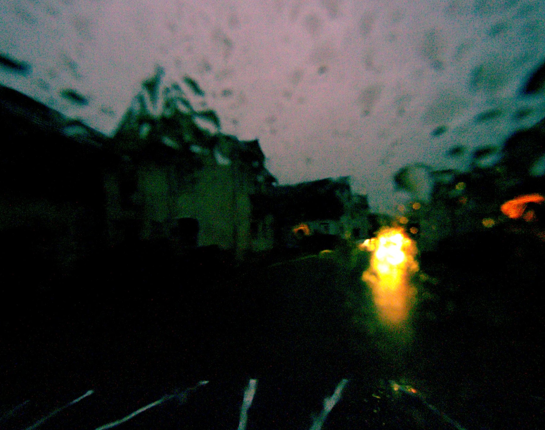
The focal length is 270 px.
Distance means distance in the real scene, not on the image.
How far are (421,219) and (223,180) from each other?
41.1ft

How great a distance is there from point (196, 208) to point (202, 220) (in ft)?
2.38

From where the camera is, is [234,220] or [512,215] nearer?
[512,215]

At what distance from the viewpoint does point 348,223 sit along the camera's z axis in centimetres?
4194

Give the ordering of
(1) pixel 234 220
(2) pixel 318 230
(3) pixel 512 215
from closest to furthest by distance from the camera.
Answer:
(3) pixel 512 215 < (1) pixel 234 220 < (2) pixel 318 230

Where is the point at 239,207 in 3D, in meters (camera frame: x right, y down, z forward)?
(-1.98, -0.42, 15.56)

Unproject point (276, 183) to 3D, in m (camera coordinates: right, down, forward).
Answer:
(0.27, -2.86, 25.73)

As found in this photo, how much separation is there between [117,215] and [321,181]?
1293 inches

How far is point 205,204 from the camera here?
14815 millimetres

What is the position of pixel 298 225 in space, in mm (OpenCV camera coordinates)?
(3616, 1581, 40315)

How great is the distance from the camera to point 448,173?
19354 millimetres

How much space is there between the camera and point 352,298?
7974 mm

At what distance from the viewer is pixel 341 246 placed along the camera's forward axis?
120ft

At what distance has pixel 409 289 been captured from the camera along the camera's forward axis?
9442mm

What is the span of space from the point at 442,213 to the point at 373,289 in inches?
423

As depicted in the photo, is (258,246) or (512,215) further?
(258,246)

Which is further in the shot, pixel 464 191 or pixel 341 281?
pixel 464 191

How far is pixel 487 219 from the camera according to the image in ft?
54.0

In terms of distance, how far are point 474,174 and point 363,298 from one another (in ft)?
50.9

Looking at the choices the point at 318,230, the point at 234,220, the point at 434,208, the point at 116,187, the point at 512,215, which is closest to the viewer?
the point at 512,215

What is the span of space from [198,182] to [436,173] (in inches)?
624

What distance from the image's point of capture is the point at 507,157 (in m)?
25.0

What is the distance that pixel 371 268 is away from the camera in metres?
15.4
